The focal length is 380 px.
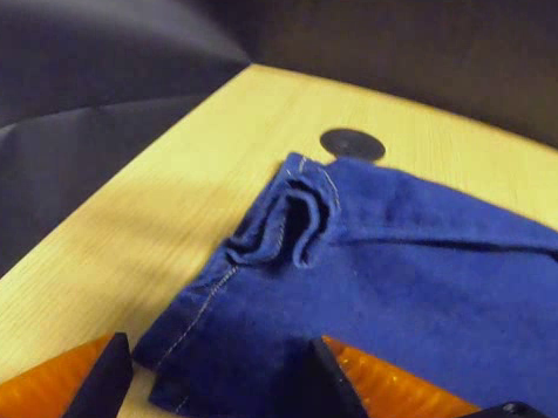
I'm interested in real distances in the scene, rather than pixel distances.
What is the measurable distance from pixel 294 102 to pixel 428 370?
0.30 m

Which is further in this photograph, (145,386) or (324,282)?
(324,282)

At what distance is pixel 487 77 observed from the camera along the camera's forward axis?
320 mm

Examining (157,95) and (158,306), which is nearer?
(158,306)

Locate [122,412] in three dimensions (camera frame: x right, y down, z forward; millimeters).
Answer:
(-61, 98, 124)

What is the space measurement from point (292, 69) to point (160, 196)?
0.27 meters

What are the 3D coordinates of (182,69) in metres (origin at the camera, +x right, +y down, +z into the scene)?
(-0.112, -0.189, 0.408)

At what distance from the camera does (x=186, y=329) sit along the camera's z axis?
0.513 ft

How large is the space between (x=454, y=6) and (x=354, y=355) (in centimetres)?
32.4

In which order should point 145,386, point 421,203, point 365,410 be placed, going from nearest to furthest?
point 365,410
point 145,386
point 421,203

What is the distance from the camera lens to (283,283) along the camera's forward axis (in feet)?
0.60

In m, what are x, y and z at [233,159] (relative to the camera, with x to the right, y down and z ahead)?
(-0.034, -0.043, 0.283)

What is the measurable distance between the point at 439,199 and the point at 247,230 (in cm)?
12.6

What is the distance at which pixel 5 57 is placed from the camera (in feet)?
1.00

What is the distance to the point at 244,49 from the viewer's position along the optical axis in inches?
15.74

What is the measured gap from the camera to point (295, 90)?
390 millimetres

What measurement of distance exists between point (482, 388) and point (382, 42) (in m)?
0.34

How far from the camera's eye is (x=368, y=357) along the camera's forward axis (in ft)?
0.42

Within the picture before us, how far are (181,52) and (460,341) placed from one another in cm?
41.7

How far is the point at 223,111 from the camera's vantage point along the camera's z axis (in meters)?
0.34

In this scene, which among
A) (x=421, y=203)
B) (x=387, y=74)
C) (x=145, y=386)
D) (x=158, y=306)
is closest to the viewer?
(x=145, y=386)

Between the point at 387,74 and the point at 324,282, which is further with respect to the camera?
the point at 387,74

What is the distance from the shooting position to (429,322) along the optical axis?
0.17 metres
